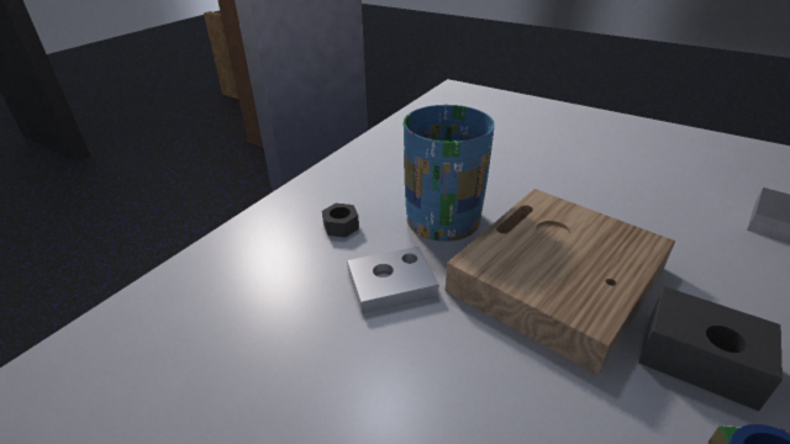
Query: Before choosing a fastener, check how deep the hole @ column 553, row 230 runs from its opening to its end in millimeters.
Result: About 3 mm.
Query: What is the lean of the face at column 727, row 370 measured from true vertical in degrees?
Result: About 0°.
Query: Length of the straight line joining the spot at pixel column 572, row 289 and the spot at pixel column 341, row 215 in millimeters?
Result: About 228 mm.
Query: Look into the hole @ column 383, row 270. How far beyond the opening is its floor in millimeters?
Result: About 8 mm.
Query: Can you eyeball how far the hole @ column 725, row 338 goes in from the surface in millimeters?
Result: About 18 mm.
